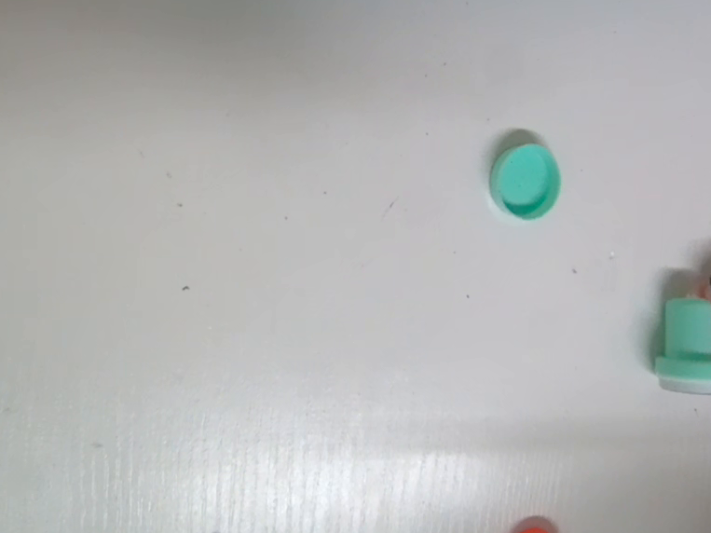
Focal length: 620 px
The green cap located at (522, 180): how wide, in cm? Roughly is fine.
3 cm.

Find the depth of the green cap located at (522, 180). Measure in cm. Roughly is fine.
24 cm.

